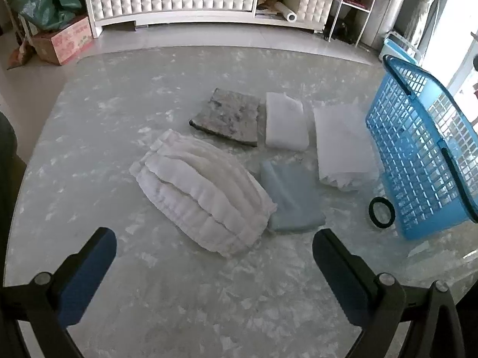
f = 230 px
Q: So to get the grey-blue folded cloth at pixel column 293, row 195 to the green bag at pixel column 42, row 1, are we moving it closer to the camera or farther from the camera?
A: farther
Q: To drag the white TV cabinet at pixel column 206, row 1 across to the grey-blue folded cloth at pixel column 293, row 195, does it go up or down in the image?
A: down
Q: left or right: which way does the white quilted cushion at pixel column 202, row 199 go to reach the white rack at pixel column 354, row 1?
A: right
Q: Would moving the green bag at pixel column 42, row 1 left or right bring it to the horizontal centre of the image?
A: right
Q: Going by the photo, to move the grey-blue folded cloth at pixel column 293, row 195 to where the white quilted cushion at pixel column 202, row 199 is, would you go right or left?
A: left
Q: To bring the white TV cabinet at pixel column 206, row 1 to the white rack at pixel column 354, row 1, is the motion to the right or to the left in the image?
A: right
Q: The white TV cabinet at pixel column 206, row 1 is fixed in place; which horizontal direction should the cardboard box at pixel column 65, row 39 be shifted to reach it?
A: right
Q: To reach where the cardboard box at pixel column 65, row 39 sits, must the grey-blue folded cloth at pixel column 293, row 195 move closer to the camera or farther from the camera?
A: farther
